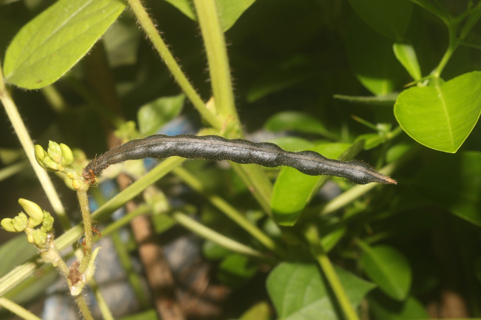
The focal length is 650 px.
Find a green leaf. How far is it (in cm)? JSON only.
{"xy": [298, 187], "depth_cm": 15.6}
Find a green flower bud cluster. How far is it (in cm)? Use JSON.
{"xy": [59, 163], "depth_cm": 12.5}
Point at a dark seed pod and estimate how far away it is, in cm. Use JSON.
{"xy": [236, 156], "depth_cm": 12.3}
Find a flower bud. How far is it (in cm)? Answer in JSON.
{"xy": [32, 212], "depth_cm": 12.9}
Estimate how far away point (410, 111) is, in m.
0.138
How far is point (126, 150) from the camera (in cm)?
12.5
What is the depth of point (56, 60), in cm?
15.4
